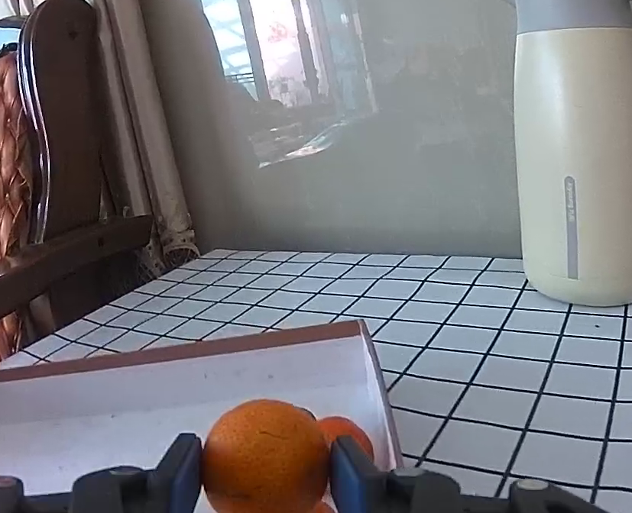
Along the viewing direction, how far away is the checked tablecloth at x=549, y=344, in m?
0.379 metres
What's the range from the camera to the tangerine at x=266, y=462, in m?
0.125 metres
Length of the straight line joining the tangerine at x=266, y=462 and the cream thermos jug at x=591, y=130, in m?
0.366 metres
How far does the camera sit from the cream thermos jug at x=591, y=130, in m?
0.383 metres
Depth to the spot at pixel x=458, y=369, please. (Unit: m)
0.370 metres
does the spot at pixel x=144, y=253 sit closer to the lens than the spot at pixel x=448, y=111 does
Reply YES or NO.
NO
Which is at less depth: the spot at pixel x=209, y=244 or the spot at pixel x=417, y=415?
the spot at pixel x=417, y=415
